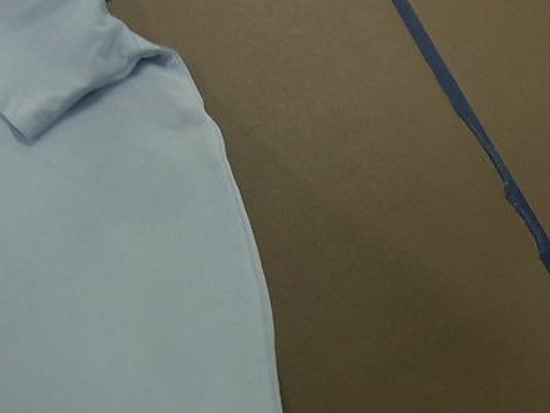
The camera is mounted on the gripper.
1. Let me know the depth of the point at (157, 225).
16.3 in from the camera.
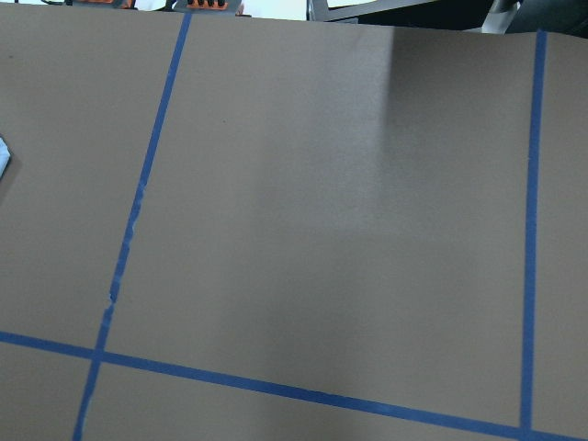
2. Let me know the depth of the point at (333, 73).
18.6 in from the camera.
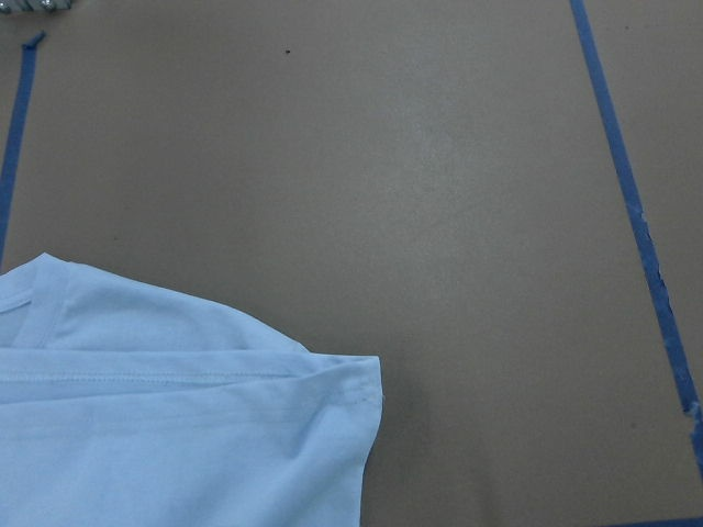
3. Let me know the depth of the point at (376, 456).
10.7 in from the camera.
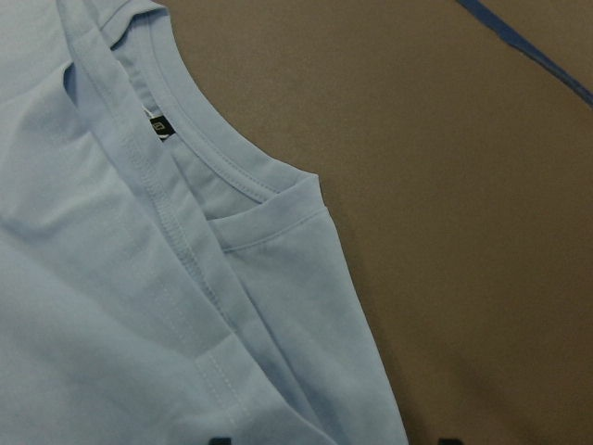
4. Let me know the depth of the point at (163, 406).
7.1 in from the camera.
